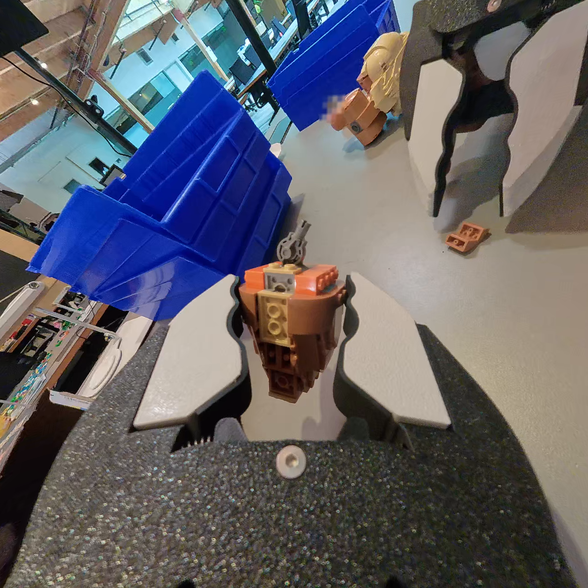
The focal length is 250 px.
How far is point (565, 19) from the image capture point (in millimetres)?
112

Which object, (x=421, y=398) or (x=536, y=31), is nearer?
(x=421, y=398)

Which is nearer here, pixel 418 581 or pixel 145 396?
pixel 418 581

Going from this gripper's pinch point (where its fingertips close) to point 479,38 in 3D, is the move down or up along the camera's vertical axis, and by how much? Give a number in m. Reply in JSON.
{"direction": "up", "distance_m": 0.136}

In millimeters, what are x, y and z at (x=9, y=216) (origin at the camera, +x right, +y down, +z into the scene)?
(-1362, -372, 1181)

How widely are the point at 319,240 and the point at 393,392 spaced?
0.761 feet

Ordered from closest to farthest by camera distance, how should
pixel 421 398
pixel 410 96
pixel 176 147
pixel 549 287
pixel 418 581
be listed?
pixel 418 581 < pixel 421 398 < pixel 549 287 < pixel 410 96 < pixel 176 147

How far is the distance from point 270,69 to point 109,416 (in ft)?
5.192

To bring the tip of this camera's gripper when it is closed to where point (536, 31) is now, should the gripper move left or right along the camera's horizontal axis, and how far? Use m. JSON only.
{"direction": "right", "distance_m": 0.117}

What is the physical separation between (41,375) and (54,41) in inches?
254.00

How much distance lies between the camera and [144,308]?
383 millimetres

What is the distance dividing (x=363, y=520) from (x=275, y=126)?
1205 mm

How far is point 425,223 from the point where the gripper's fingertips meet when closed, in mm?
137

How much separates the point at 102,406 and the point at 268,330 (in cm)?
6.2

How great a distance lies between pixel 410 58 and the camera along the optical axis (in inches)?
6.21

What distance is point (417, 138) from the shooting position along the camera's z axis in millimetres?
168

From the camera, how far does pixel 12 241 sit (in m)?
0.424

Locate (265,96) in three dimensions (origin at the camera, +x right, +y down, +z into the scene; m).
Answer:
(-0.429, -2.925, 3.661)

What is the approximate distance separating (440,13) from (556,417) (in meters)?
0.216

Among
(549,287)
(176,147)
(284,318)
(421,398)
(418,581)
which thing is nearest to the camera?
(418,581)

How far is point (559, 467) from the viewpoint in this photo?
0.329 feet

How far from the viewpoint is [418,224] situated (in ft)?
0.691

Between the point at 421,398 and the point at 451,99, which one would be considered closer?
the point at 421,398

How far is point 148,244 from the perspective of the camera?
0.724 feet

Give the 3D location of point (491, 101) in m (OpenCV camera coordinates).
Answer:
(0.129, -0.126, 0.161)

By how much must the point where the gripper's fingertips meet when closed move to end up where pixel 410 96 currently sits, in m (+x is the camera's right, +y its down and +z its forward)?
(0.078, -0.122, 0.020)

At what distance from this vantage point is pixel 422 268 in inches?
7.31
